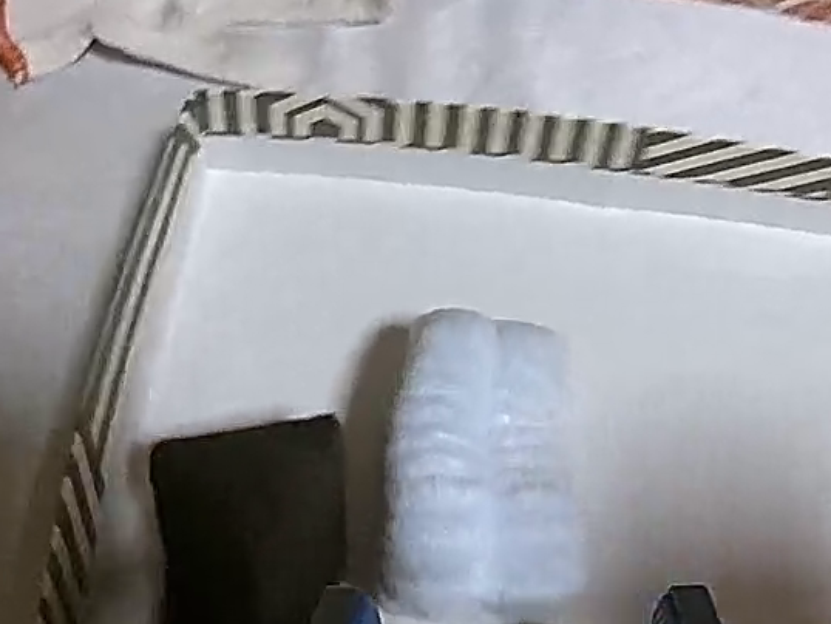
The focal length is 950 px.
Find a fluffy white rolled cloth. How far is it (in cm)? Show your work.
Position in the image: (484, 470)
Edge pixels: (384, 467), (574, 478)
Apparent size = √((574 − 384)² + (478 − 467)²) = 190 px
Physical size ≈ 4.6 cm
Depth = focal length × physical size / apparent size = 950 × 4.6 / 190 = 23.0 cm
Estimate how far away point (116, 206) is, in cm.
29.6
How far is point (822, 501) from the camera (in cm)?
27.1
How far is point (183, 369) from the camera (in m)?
0.264
